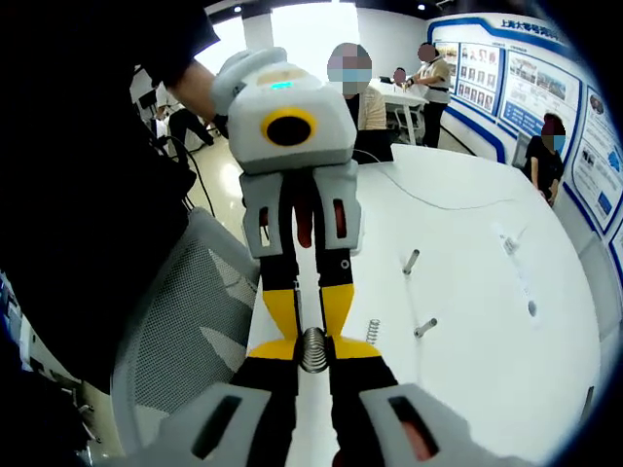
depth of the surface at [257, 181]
about 13.5 centimeters
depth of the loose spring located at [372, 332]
about 28.4 centimeters
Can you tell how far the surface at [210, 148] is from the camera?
about 279.7 centimeters
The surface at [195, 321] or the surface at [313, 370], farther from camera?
the surface at [195, 321]
